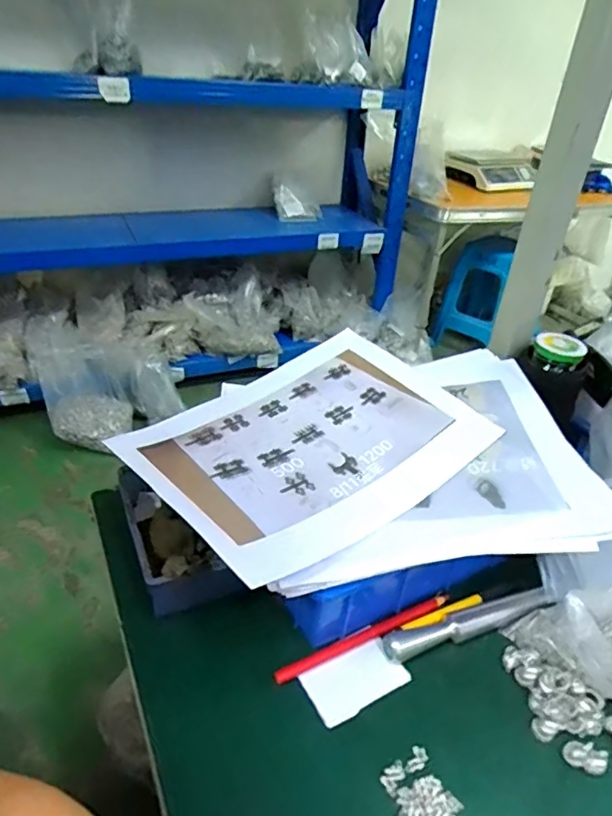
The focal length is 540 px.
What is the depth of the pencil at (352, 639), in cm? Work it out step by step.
Edges: (273, 681), (445, 596)
Real size across the line of sight ≈ 15.6 cm
Apparent size = √((445 − 273)² + (681 − 596)²) = 192 px
Distance from the camera = focal length × real size ÷ apparent size = 540 × 15.6 ÷ 192 = 43.9 cm
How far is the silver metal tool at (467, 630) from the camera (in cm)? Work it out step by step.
Edges: (384, 652), (549, 595)
Real size across the line of sight ≈ 14.5 cm
Apparent size = √((549 − 384)² + (652 − 595)²) = 175 px
Distance from the camera = focal length × real size ÷ apparent size = 540 × 14.5 ÷ 175 = 44.7 cm
